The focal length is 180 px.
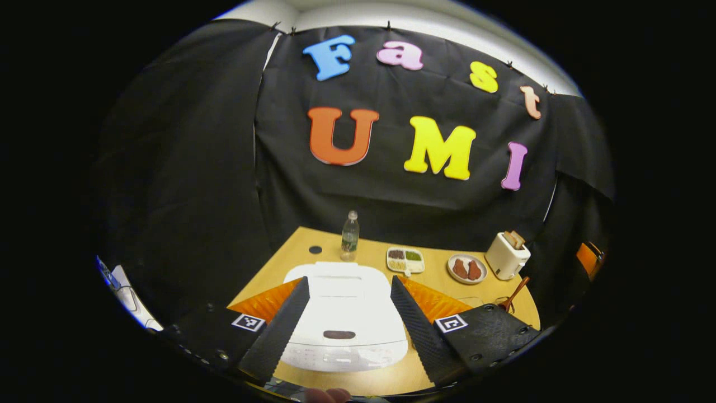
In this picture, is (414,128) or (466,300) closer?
(466,300)

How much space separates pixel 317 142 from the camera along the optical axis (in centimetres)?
75.1

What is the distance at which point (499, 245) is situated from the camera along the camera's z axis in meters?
0.541

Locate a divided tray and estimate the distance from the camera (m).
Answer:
[405,259], 0.637 m

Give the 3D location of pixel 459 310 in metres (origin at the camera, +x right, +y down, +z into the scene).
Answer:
(0.061, 0.073, 0.075)

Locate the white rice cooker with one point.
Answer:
[344,319]

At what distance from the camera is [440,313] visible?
0.077 metres

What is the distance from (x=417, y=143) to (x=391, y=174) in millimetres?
197

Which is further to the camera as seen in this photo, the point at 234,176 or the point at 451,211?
the point at 451,211

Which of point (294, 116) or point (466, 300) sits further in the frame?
point (294, 116)

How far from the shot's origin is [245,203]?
29.59 inches

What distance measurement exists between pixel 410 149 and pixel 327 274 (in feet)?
2.147

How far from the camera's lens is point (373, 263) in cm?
62.1

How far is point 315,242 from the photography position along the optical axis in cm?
71.0

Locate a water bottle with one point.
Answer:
[349,236]

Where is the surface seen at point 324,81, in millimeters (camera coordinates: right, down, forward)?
(-149, -637, 636)

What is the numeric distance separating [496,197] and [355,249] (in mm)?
746

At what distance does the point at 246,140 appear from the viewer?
667 mm

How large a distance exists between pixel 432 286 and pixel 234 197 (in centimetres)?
91.1

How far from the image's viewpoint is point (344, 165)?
780mm
